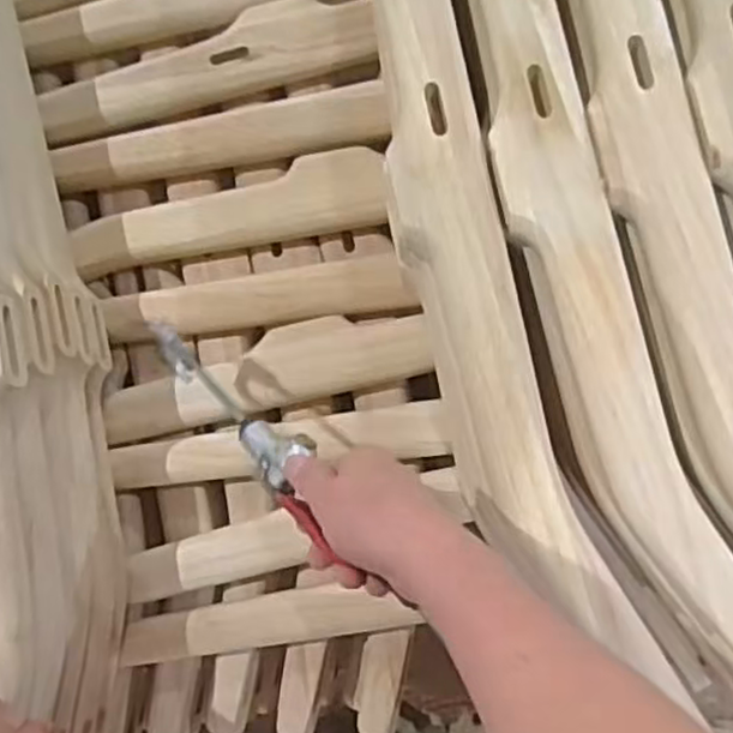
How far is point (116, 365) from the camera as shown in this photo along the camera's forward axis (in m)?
0.748

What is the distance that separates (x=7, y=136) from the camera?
0.656 metres

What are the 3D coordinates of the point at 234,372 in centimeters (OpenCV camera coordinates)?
(-11.1, 0.6, 71.7)

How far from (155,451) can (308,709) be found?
0.838 feet

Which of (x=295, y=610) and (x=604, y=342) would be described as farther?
(x=295, y=610)

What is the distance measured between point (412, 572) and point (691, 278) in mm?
261

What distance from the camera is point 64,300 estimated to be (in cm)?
64.8

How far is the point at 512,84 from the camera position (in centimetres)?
54.0

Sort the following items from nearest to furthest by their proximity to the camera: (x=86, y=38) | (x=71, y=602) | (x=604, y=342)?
1. (x=604, y=342)
2. (x=71, y=602)
3. (x=86, y=38)

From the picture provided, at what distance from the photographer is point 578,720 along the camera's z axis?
294 millimetres

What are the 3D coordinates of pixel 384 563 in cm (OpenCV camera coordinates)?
(0.9, 9.4, 40.3)

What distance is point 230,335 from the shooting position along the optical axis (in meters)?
0.747

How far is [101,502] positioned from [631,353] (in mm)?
415

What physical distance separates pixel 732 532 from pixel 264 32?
531 mm

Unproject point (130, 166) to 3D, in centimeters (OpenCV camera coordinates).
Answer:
(-20.1, -16.9, 73.1)

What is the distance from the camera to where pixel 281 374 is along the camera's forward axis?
27.97 inches

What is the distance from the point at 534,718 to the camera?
308mm

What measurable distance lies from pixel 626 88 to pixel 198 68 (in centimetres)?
38.0

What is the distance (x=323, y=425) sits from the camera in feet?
2.297

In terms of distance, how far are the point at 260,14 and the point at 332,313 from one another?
256mm

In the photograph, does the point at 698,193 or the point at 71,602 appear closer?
the point at 698,193

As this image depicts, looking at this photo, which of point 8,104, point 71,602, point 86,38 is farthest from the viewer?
point 86,38

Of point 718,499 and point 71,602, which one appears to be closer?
point 718,499
